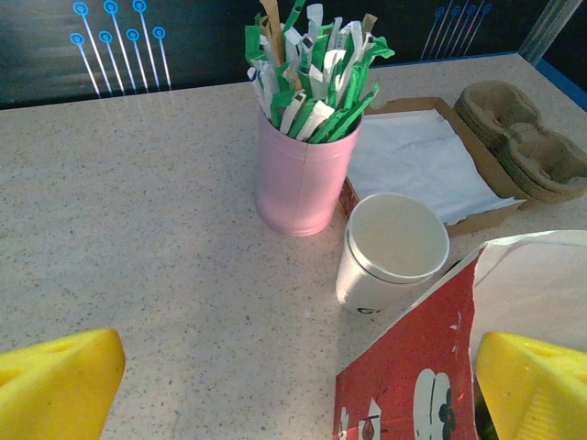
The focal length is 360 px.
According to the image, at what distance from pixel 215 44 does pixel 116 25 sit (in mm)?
143

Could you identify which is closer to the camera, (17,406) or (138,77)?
(17,406)

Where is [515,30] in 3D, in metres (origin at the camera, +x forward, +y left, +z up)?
(0.753, -0.473, 0.403)

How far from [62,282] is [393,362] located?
1.158 ft

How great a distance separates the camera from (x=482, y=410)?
315mm

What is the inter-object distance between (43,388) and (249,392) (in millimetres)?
303

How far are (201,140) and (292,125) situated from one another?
255 millimetres

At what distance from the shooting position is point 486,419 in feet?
1.020

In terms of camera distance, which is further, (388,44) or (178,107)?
(388,44)

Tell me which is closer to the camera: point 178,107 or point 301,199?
point 301,199

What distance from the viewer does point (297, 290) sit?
1.325ft

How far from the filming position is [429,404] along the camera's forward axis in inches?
6.44

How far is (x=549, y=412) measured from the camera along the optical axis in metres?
0.068

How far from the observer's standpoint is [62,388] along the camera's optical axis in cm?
7.2

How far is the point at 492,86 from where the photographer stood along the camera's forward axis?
1.794 ft

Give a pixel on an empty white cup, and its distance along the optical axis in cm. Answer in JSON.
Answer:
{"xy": [393, 248], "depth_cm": 37.3}

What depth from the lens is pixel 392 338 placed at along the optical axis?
218mm

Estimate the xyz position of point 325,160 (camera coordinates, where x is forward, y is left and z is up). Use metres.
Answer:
(0.337, -0.030, 0.055)
